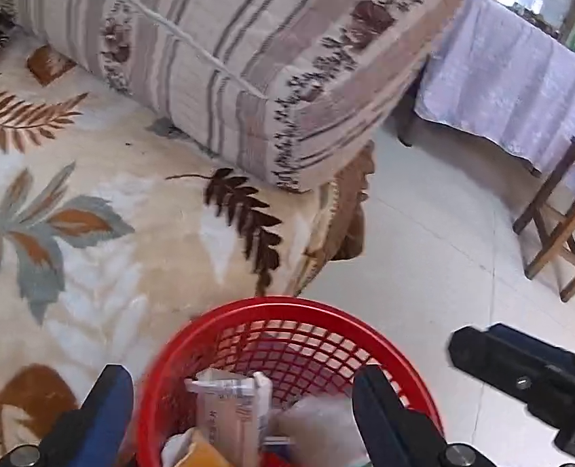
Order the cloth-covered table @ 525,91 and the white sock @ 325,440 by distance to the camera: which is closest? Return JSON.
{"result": "white sock"}
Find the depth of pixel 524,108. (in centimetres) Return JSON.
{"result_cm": 149.2}
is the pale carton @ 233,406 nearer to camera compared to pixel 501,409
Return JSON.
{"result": true}
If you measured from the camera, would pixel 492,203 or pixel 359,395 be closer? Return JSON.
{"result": "pixel 359,395"}
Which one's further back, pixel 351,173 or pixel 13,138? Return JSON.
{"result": "pixel 351,173"}
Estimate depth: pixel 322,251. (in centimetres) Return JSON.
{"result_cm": 56.2}
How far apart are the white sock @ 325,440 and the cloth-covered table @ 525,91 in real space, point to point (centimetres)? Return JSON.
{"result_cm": 169.0}
